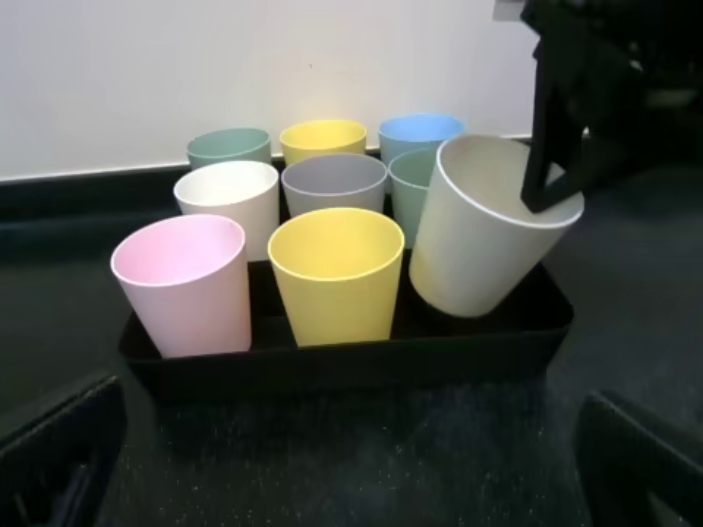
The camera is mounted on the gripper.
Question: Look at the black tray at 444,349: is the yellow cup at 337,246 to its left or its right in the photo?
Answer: Left.

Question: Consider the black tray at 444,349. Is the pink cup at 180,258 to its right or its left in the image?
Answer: Left.

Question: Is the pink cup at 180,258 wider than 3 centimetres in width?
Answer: Yes.

